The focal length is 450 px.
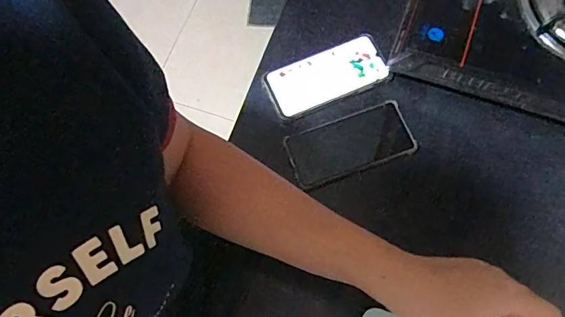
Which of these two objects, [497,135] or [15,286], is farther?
[497,135]

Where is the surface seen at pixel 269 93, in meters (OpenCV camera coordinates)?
(-0.017, -0.089, 0.610)

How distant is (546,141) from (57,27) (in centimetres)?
58.0

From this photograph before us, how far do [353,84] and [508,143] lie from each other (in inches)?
8.55

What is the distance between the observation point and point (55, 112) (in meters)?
0.218

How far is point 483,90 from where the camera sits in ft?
1.856

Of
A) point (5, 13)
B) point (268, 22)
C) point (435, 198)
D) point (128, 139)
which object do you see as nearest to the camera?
point (5, 13)

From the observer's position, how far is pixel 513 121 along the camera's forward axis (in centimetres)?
58.9

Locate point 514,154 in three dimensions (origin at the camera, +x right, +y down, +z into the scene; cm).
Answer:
(30.2, -0.6, 57.9)

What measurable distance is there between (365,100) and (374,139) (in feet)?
0.195

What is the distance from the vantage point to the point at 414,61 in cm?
56.8

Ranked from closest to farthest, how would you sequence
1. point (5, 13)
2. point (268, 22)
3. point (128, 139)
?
point (5, 13) → point (128, 139) → point (268, 22)

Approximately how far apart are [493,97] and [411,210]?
178mm

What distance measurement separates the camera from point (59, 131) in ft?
0.725

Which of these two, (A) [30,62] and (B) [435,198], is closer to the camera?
(A) [30,62]

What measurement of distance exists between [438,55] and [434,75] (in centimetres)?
3.9

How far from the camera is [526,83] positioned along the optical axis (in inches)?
21.06

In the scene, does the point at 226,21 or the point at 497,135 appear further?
the point at 226,21

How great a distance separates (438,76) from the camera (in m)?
0.574

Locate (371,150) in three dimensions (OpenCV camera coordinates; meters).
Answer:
(0.116, -0.011, 0.580)

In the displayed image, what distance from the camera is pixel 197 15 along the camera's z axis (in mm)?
1758

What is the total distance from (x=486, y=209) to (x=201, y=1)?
58.29 inches

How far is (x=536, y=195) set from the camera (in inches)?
22.21
